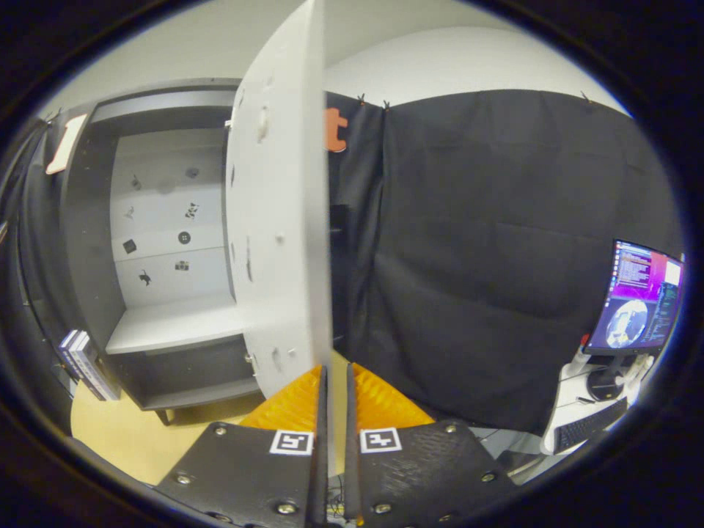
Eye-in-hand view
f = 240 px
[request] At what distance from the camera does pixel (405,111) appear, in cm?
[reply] ~98.6 cm
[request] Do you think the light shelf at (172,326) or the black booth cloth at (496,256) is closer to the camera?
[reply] the light shelf
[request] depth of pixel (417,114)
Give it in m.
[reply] ~0.934 m
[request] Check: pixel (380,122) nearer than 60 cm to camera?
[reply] nope
